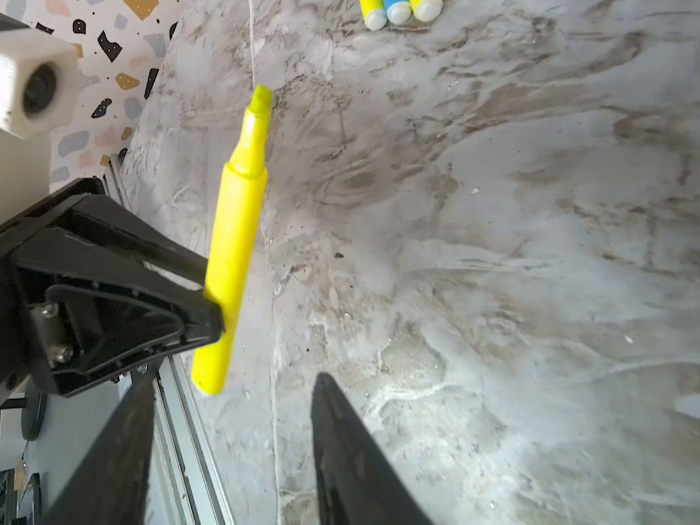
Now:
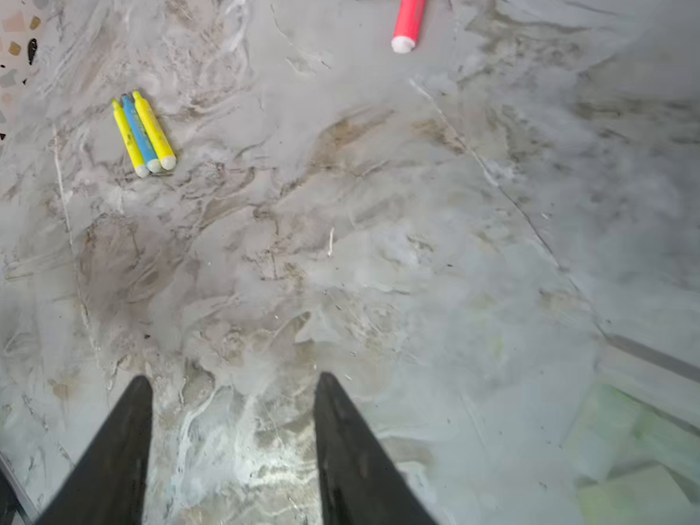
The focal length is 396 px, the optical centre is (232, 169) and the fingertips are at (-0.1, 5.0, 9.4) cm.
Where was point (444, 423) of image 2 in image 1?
out of view
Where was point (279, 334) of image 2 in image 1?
[627, 373]
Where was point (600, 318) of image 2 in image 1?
out of view
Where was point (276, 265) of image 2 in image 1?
[658, 243]
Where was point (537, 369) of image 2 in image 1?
out of view
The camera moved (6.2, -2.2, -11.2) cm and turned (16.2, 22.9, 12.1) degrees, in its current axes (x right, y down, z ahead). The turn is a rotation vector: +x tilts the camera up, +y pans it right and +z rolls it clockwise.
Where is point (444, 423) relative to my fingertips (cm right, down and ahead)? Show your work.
Same point in image 1: out of view, so can't triangulate
Estimated depth ≈ 21.1 cm
Right of the camera ≈ 11.3 cm
Down from the camera ≈ 12.7 cm
Offset = (right, down, depth) - fingertips = (11.3, 12.7, 21.1) - (-0.1, 5.0, 9.4) = (11.4, 7.7, 11.7) cm
Between the fingers? no
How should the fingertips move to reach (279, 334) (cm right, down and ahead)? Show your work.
Same point in image 1: (627, 373)
Lens distortion: small
With the camera's turn undone = (627, 373) rotated by (-16.2, -22.9, -12.1) degrees = (461, 388)
Disparity in x = 461 - 279 = 182 px
Pixels from centre = 461 - 232 = 229 px
Depth = (focal length × move right - pixels from centre × move ahead) / disparity = (396 × 6.2 - 229 × (-11.2)) / 182 = (2455.2 - (-2564.8)) / 182 = 5020 / 182 = 27.6 cm
Right of the camera ≈ 3.3 cm
Down from the camera ≈ 10.8 cm
Offset = (right, down, depth) - fingertips = (3.3, 10.8, 27.6) - (-0.1, 5.0, 9.4) = (3.4, 5.8, 18.2) cm
Between the fingers? no
